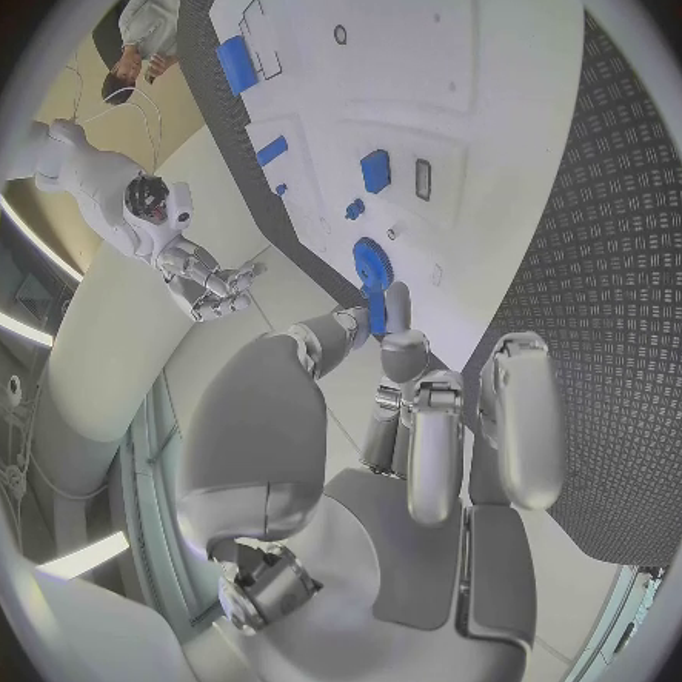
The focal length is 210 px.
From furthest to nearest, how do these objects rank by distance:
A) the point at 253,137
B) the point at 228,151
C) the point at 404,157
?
the point at 228,151, the point at 253,137, the point at 404,157

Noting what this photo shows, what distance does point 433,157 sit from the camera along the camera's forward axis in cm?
10.4

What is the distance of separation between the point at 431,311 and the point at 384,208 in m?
0.103

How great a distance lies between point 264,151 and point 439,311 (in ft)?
0.804

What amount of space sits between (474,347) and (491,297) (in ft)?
0.209

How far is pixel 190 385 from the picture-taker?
108.7cm

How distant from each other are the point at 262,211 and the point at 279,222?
0.098 meters

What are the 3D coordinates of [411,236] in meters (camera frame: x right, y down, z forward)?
(0.062, -0.076, 0.171)

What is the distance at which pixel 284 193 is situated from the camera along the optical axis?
272 millimetres

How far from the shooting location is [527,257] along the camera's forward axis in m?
0.100

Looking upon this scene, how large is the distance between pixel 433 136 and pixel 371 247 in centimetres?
12.3

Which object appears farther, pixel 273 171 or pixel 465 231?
pixel 273 171

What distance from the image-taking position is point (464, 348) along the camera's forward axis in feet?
0.681

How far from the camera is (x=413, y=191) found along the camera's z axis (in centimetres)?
13.3

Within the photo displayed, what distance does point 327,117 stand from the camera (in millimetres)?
149

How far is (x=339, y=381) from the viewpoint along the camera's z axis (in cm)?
101.0

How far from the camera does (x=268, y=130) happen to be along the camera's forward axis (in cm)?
20.8

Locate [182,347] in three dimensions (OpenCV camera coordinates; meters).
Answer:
(-1.091, 0.024, 1.203)

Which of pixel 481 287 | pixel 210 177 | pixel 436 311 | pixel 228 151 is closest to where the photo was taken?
pixel 481 287

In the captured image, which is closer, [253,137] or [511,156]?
[511,156]

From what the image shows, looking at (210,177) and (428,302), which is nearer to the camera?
(428,302)

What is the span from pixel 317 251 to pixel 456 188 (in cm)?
27.5

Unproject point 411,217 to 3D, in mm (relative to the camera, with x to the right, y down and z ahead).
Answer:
(58, -83, 158)
